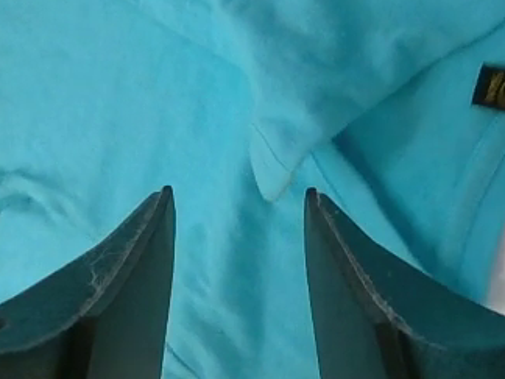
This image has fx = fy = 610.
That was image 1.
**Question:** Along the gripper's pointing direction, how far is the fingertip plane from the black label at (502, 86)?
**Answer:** about 7.1 centimetres

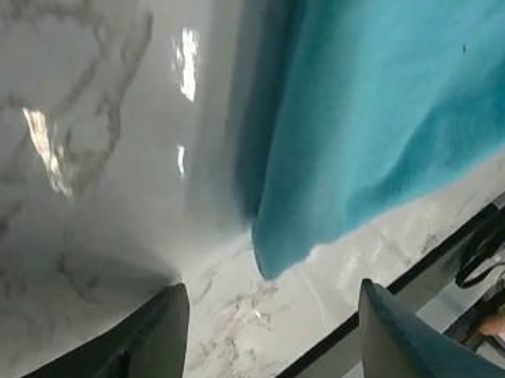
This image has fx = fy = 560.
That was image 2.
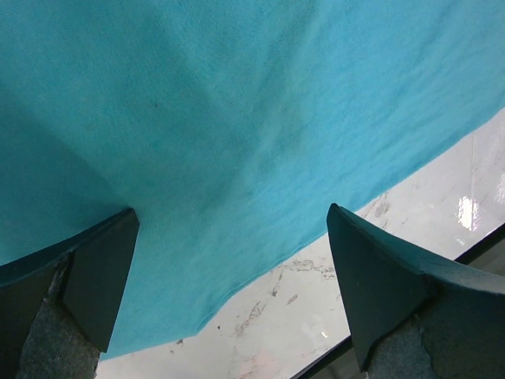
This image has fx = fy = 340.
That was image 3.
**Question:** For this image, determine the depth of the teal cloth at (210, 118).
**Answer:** about 13.9 centimetres

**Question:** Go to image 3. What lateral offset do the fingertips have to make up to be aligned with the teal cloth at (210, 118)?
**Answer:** 0.7 centimetres to the left

